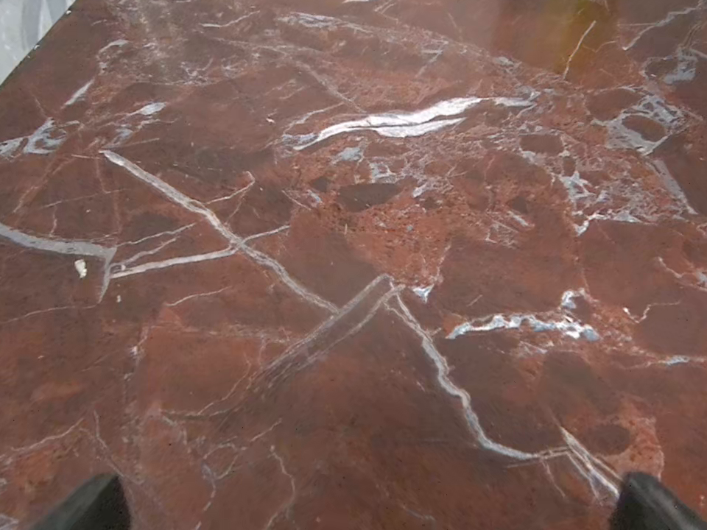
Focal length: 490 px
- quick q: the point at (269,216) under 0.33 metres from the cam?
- Yes
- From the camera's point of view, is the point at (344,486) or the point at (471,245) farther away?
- The point at (471,245)
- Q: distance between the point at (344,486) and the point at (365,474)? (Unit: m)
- 0.007 metres
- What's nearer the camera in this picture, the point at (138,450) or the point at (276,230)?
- The point at (138,450)
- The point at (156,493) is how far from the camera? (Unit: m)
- 0.163 metres
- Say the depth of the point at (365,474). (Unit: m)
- 0.163 metres
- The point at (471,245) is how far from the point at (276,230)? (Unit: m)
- 0.083 metres
